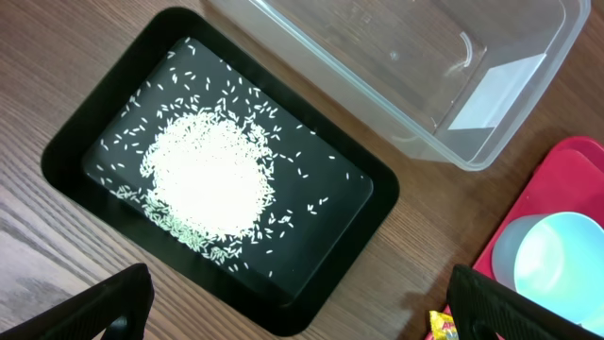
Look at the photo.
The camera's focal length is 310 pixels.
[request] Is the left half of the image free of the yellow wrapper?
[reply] Yes
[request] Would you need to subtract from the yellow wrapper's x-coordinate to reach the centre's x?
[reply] Yes
